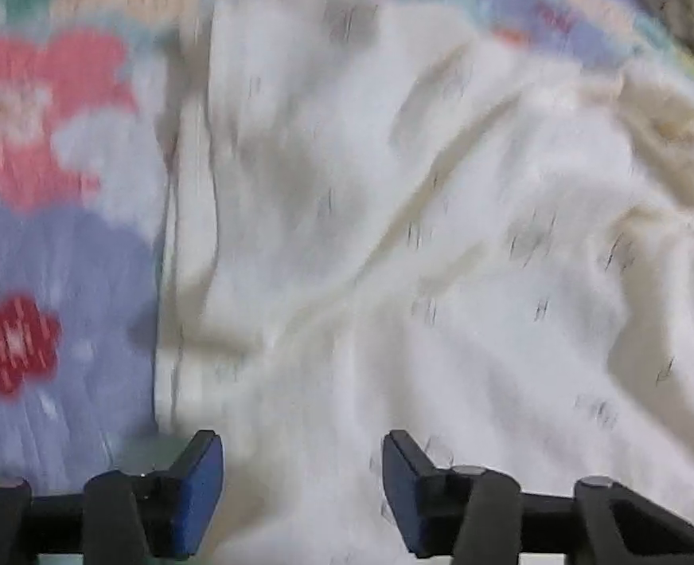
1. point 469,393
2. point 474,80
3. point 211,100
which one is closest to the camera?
point 469,393

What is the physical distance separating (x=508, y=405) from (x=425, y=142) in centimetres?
17.1

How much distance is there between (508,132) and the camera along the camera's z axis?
0.402 metres

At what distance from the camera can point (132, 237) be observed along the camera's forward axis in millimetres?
277

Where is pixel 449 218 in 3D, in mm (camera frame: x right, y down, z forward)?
(58, -37, 339)

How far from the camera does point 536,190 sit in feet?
1.240

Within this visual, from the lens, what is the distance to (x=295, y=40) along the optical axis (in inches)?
14.79

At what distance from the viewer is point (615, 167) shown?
42.6 cm

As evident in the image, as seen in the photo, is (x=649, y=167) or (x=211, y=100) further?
(x=649, y=167)

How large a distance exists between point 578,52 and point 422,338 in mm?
422

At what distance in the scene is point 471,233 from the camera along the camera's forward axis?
1.114ft

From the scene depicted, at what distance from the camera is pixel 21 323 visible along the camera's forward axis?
0.777 feet

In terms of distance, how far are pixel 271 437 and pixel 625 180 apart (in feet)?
1.107

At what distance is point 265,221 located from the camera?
296 millimetres

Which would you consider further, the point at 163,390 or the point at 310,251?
the point at 310,251

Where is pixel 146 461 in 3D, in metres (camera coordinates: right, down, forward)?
(-0.081, 0.072, 0.227)

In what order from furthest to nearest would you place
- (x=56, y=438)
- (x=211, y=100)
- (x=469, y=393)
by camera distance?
(x=211, y=100) → (x=469, y=393) → (x=56, y=438)

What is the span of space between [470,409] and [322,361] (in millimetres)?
75

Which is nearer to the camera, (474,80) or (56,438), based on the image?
(56,438)

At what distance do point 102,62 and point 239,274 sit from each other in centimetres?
17.7

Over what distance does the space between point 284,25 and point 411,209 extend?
0.525 ft

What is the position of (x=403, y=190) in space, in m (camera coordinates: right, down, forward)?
(0.033, -0.052, 0.339)

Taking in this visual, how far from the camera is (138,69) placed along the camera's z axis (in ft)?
1.107
